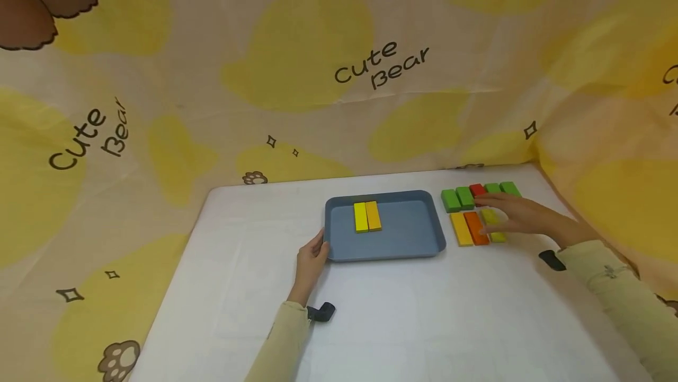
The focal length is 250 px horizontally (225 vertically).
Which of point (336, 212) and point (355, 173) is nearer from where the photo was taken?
point (336, 212)

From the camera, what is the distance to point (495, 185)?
2.098ft

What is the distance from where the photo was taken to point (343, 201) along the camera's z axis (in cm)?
68.0

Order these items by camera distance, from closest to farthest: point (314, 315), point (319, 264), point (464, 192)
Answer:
point (314, 315), point (319, 264), point (464, 192)

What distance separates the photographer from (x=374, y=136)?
0.625 m

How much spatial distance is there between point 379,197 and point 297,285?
0.318 metres

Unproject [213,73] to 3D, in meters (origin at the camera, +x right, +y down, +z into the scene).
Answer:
(-0.253, -0.253, 0.488)

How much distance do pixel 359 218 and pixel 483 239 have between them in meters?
0.290

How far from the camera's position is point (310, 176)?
2.492 ft

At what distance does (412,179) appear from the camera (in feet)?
2.338

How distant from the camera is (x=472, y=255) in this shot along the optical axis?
56.0 centimetres

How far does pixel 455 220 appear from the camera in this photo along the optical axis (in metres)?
0.608

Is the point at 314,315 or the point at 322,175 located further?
the point at 322,175

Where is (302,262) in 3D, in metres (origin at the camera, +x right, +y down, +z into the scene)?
(-0.085, 0.169, 0.529)

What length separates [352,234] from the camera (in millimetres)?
623

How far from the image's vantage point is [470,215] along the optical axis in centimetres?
61.2

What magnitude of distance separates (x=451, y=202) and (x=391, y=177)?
188 mm

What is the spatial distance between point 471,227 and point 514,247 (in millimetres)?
96

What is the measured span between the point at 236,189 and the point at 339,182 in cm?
32.1

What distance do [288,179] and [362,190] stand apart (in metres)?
0.238

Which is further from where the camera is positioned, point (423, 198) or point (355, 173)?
point (355, 173)

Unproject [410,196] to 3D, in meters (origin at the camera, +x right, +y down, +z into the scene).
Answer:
(0.179, 0.017, 0.662)

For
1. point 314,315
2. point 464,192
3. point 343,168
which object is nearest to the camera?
point 314,315
